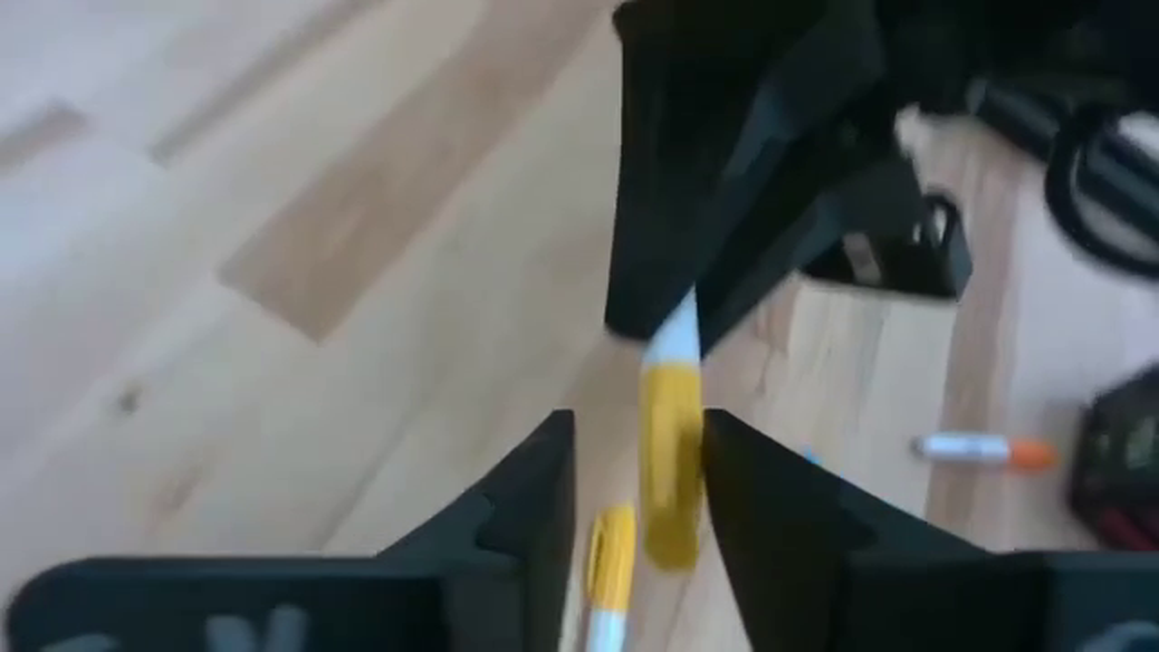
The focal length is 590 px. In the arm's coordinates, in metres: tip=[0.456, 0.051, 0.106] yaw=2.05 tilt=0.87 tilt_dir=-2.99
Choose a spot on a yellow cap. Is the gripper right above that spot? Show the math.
Yellow cap: at (670, 460)
Going straight down, the gripper lands at: (637, 429)
Error right in the image ≈ 0.004 m
Error up in the image ≈ -0.005 m
Image right, in the arm's axes = (cos(yaw), sin(yaw)) = (cos(2.05), sin(2.05)) = (-0.461, 0.887)
Image up, in the arm's axes = (-sin(yaw), cos(yaw)) = (-0.887, -0.461)
Move = error right × image right + error up × image up = 0.004 × (-0.461, 0.887) + (-0.005) × (-0.887, -0.461) = (0.003, 0.006) m
Target = tip + move = (0.456, 0.051) + (0.003, 0.006) = (0.459, 0.057) m
Length of the move = √(0.003² + 0.006²) = 0.007 m
Lined up (within 0.02 m)? 0.007 < 0.02, so yes
